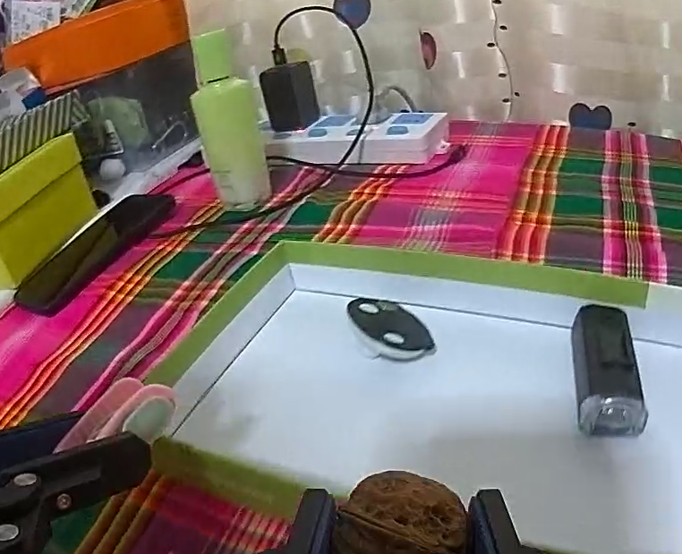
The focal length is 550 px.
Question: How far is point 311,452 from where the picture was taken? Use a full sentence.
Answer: From the lens, point 311,452 is about 22.9 centimetres away.

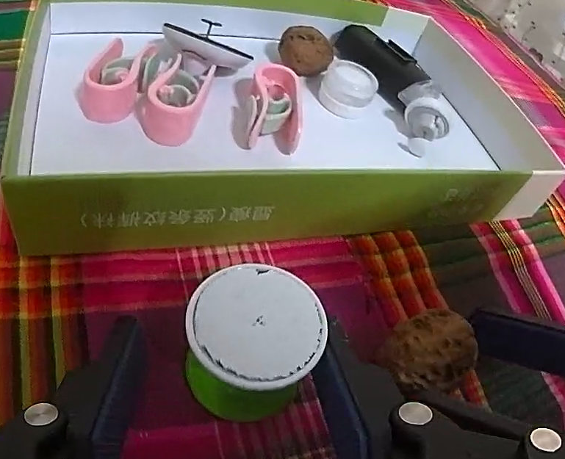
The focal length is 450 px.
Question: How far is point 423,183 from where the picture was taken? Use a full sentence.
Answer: From the lens, point 423,183 is about 15.4 centimetres away.

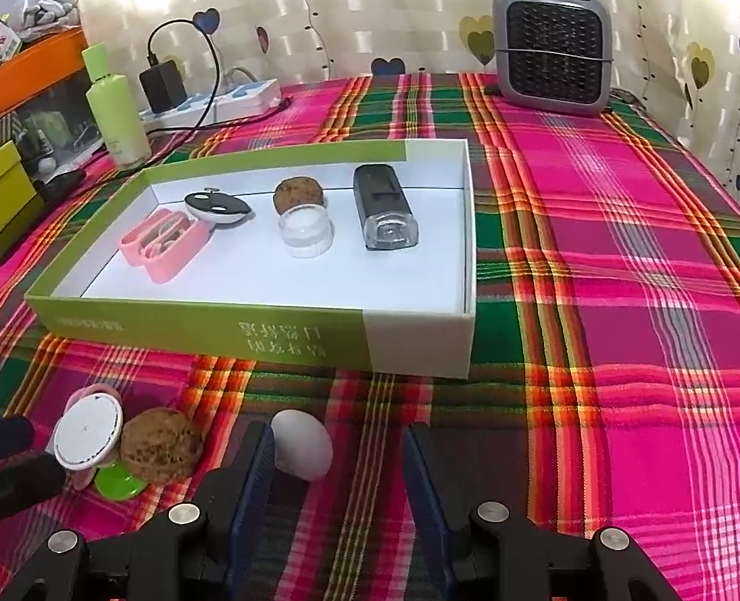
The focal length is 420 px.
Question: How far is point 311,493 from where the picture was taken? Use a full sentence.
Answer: From the lens, point 311,493 is about 13.1 centimetres away.

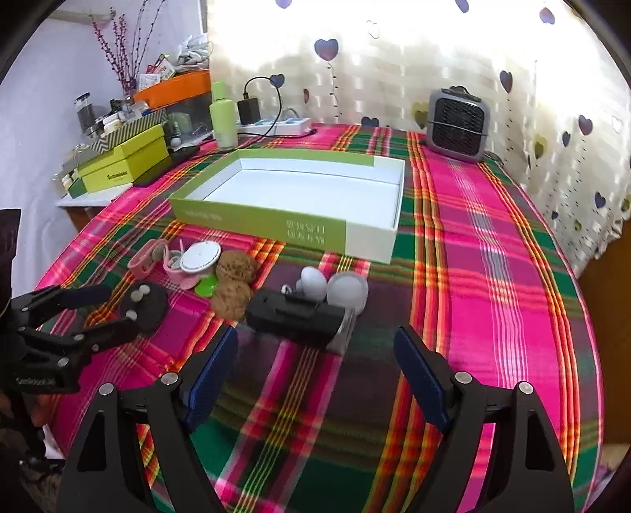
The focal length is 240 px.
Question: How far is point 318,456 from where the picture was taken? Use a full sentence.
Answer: From the lens, point 318,456 is about 9.8 centimetres away.

